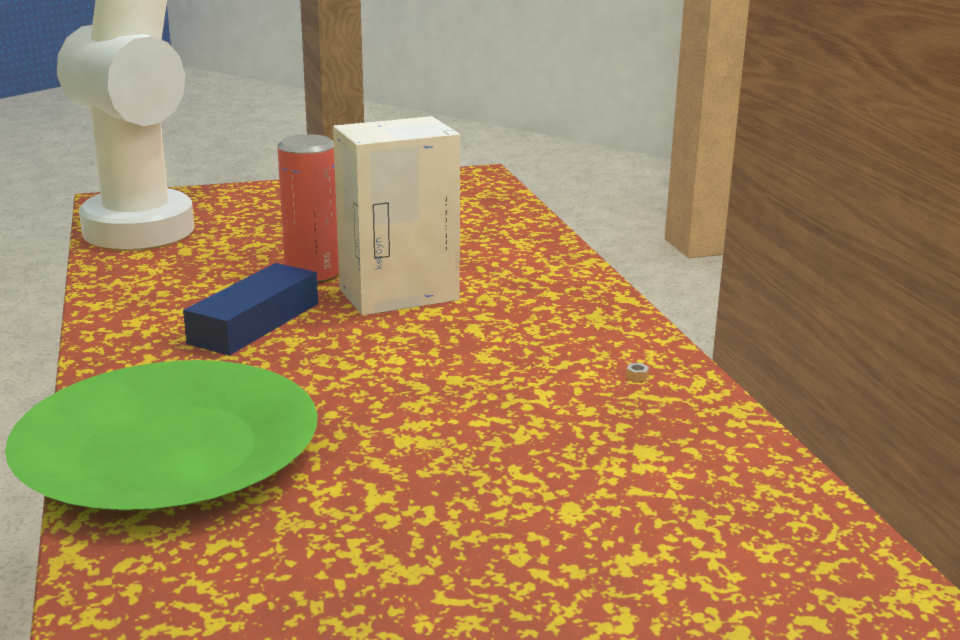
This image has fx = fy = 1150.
How far away from the viewer does the box at x=398, y=213 sit? [cm] Roughly is fine. -> Looks like 101 centimeters.
How far back from the lens is the block at x=250, y=308? [cm] Roughly is fine. -> Around 97 centimeters.
Please tell me the depth of the plate at x=161, y=434 as seen from the camera. [cm] Roughly is fine. -> That's 83 centimeters.
When you look at this photo, can you tell me which of the two, the nut at x=637, y=372 or pixel x=665, y=525, is positioned farther away from the camera that took it? -> I think the nut at x=637, y=372.
Pixel x=423, y=104 is how far from the camera? [cm] Roughly is fine. -> About 440 centimeters from the camera.
What depth would a depth sensor at the camera report for pixel x=86, y=179? [cm] Roughly is fine. -> Close to 357 centimeters.
